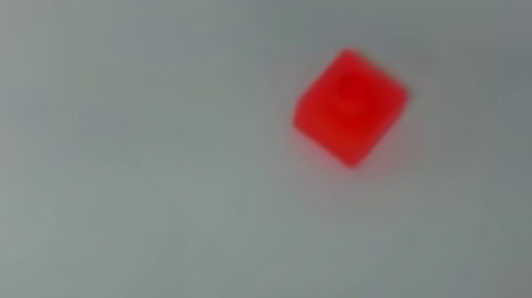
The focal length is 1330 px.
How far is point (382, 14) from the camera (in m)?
0.273
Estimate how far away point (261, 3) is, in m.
0.272
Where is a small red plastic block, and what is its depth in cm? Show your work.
Location: (347, 109)
Endpoints: (320, 144), (380, 70)
Span in the image = √((380 - 320)² + (144 - 70)²) = 95 px
Real span ≈ 1.9 cm
Depth = focal length × real span / span in the image = 1330 × 1.9 / 95 = 26.6 cm
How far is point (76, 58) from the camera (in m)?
0.265
